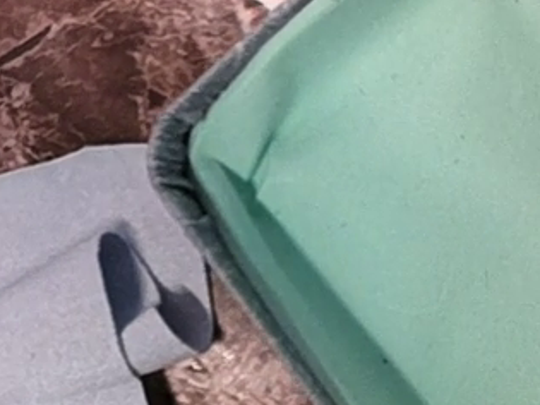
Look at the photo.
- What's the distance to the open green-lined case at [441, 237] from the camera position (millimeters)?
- 84 millimeters
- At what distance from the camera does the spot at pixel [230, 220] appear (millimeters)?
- 84 millimeters
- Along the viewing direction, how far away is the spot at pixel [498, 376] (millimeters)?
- 81 millimeters
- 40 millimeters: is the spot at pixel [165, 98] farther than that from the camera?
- Yes
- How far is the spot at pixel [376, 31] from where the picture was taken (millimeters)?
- 85 millimeters
